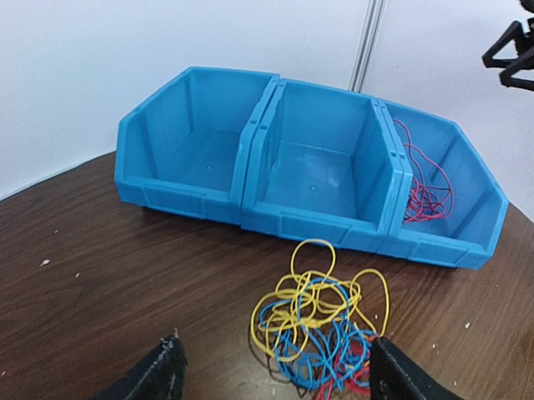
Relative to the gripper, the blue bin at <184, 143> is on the left.
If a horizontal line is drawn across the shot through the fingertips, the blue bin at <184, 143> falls above it.
